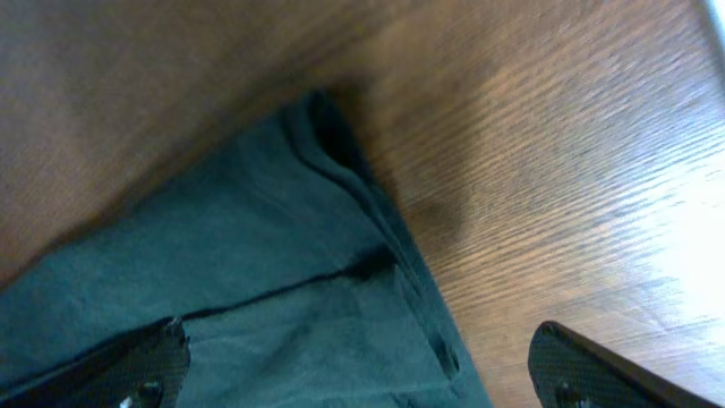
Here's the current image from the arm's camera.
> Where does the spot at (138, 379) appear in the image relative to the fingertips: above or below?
Below
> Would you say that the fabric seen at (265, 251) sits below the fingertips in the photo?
No
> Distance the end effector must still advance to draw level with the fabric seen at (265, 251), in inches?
Approx. 2.6 in
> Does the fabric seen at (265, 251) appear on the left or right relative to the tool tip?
Left
